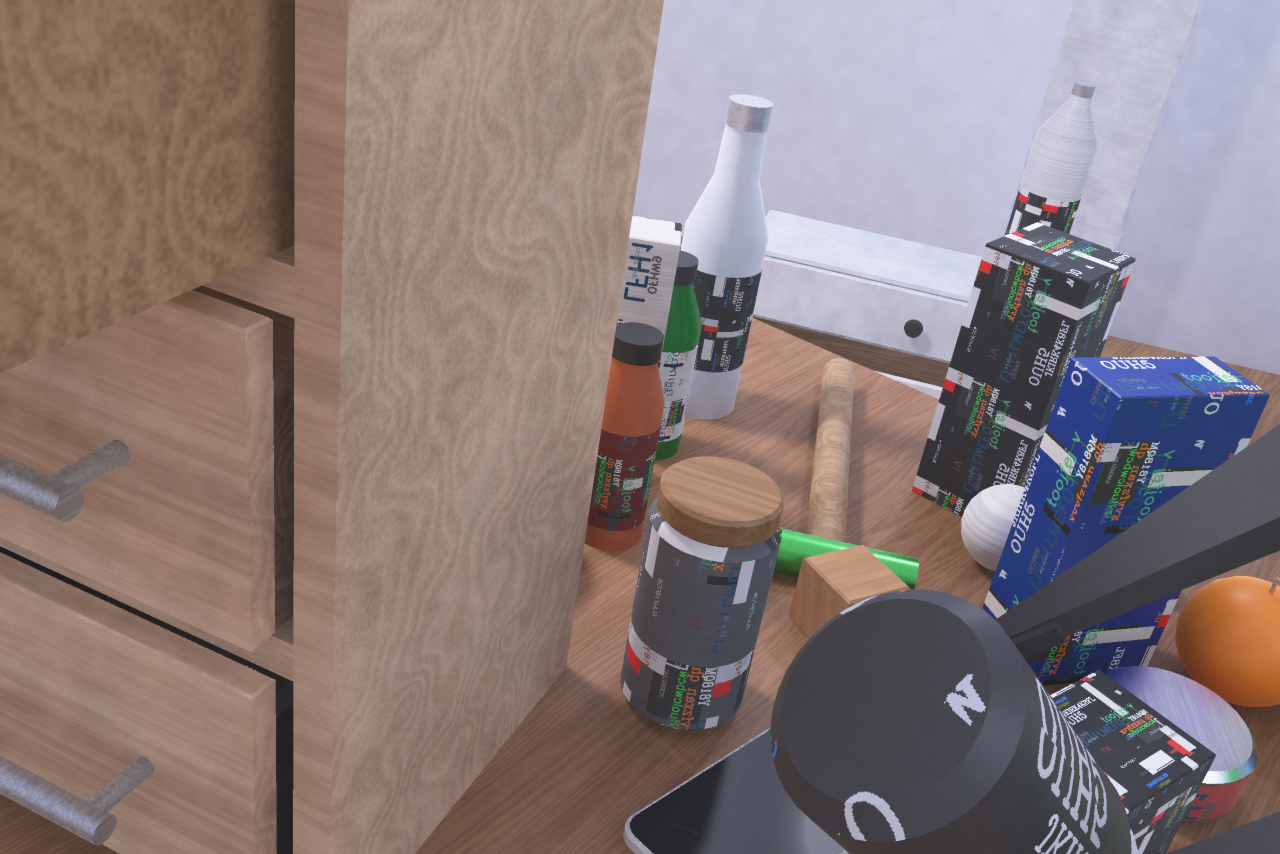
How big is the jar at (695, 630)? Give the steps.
Physical size ≈ 13.8 cm
Edge pixels: (678, 728), (727, 458)
Apparent size = sqrt((727 - 678)^2 + (728 - 458)^2) = 274 px
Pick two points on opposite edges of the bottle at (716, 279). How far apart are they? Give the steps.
Physical size ≈ 23.5 cm
Edge pixels: (689, 417), (753, 96)
Apparent size = sqrt((753 - 689)^2 + (417 - 96)^2) = 327 px
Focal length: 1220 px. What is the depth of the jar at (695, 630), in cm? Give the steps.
Depth = focal length * physical size / apparent size = 1220 * 13.8 / 274 = 61.4 cm
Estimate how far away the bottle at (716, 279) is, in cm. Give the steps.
Depth = focal length * physical size / apparent size = 1220 * 23.5 / 327 = 87.7 cm
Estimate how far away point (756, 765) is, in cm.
59.5
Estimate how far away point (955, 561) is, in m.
0.790
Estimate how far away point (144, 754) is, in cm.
45.2
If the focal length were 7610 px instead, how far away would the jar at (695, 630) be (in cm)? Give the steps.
Depth = focal length * physical size / apparent size = 7610 * 13.8 / 274 = 383.3 cm
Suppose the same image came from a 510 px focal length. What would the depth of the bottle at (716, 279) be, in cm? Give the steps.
Depth = focal length * physical size / apparent size = 510 * 23.5 / 327 = 36.7 cm
